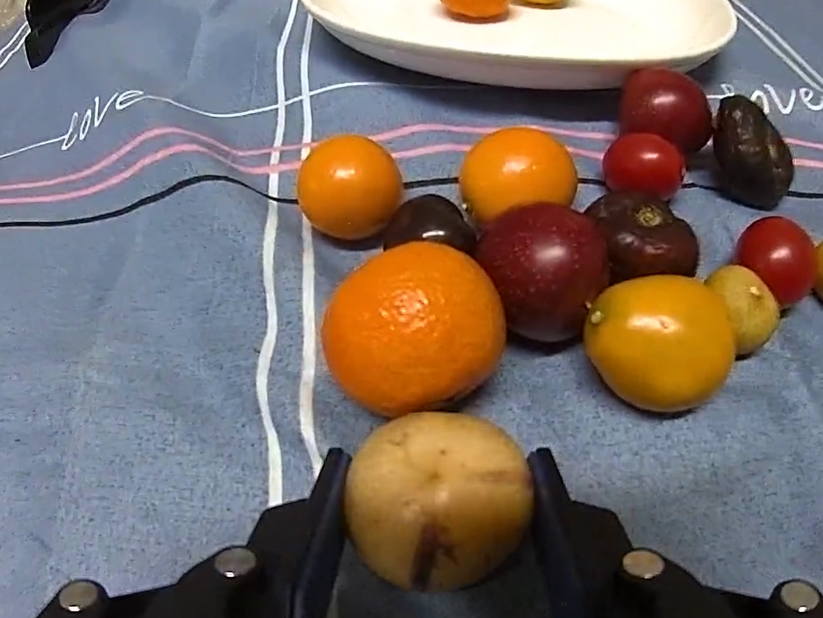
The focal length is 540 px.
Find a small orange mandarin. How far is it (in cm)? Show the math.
Position in the image: (351, 180)
Edges: (317, 230), (378, 144)
Apparent size = √((378 − 317)² + (230 − 144)²) = 105 px
Real size ≈ 3.5 cm
Distance from the camera = focal length × real size ÷ apparent size = 540 × 3.5 ÷ 105 = 18.0 cm
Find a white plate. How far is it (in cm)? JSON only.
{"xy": [639, 10], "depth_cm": 28.9}
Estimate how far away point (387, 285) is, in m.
0.12
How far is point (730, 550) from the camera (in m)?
0.12
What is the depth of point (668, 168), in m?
0.17
